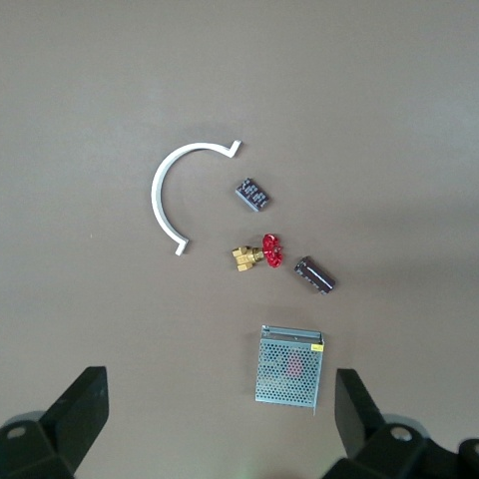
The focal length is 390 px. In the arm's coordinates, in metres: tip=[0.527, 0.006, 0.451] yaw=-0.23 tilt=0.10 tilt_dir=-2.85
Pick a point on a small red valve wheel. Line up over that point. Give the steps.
Small red valve wheel: pixel (272, 249)
Going straight down, the gripper lands at: (264, 246)
Gap right in the picture: about 0.013 m
Gap up in the picture: about -0.005 m
Picture right, in the arm's axes = (cos(yaw), sin(yaw)) = (cos(-0.23), sin(-0.23)) = (0.974, -0.228)
Picture up, in the arm's axes = (-sin(yaw), cos(yaw)) = (0.228, 0.974)
Move = gap right * picture right + gap up * picture up = 0.013 * (0.974, -0.228) + (-0.005) * (0.228, 0.974) = (0.012, -0.008) m
Target = tip + move = (0.527, 0.006) + (0.012, -0.008) = (0.539, -0.002) m
Length of the move = sqrt(0.012^2 + (-0.008)^2) = 0.014 m
Lined up before the move (within 0.02 m)? 0.014 < 0.02, so yes
